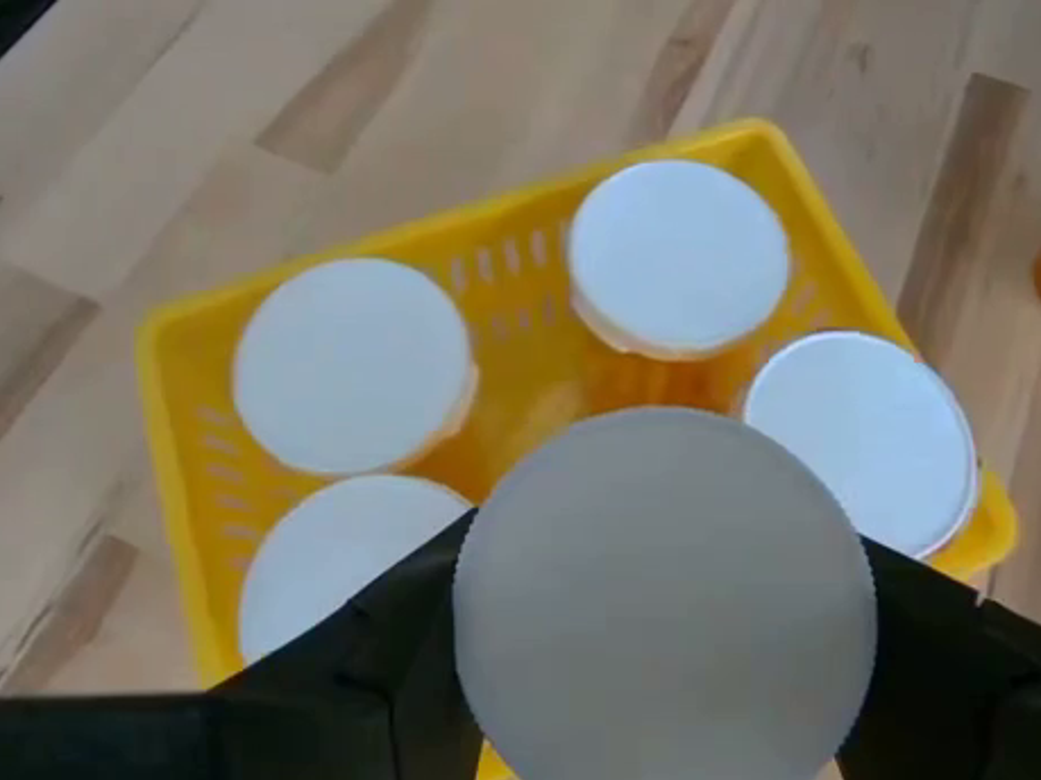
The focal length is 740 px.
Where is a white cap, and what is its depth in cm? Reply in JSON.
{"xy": [354, 359], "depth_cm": 14.1}
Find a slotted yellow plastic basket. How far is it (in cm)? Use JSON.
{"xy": [486, 248], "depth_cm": 17.2}
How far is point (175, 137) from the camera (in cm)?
24.4
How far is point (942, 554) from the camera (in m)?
0.139
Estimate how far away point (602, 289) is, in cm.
14.7
